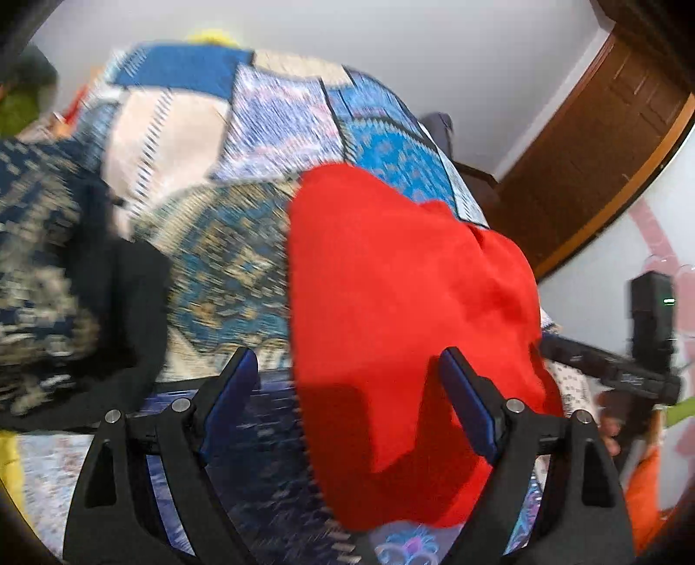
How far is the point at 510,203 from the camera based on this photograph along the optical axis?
171.7 centimetres

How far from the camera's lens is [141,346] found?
0.457 ft

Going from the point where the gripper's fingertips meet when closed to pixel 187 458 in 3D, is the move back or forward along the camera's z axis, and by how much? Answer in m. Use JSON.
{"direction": "back", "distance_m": 0.083}

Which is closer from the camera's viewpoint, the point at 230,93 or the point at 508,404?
the point at 508,404

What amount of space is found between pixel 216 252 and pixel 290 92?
35.2 centimetres

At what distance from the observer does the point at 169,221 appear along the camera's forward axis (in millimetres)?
201

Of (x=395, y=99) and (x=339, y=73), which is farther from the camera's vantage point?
(x=395, y=99)

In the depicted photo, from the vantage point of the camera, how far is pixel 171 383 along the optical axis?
0.477ft

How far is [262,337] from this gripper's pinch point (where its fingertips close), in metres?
0.074

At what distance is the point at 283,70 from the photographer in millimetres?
395

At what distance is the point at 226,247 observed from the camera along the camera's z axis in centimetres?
20.3

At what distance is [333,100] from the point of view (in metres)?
0.400

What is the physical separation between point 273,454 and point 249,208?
193 millimetres

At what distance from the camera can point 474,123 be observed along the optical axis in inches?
53.46

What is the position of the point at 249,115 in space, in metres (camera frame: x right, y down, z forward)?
(-0.147, -0.245, 0.324)

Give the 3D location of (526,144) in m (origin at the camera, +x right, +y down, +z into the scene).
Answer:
(1.340, -1.014, 1.485)

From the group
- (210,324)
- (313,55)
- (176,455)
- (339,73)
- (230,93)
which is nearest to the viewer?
(176,455)

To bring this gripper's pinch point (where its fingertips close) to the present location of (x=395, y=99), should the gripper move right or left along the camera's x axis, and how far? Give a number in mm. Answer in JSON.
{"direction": "right", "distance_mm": 110}

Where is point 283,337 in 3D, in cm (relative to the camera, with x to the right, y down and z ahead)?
(-4.5, 4.0, 17.9)

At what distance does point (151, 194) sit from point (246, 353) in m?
0.271

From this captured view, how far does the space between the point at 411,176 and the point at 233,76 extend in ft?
1.145

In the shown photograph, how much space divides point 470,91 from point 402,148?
132.0 centimetres

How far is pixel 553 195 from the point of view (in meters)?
1.362

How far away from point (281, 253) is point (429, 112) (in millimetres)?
1496

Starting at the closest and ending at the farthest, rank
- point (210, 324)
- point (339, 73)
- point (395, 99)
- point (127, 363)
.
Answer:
point (127, 363) → point (210, 324) → point (339, 73) → point (395, 99)

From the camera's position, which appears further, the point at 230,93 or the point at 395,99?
the point at 395,99

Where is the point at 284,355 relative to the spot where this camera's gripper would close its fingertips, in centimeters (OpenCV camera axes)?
(-4.4, 1.8, 4.7)
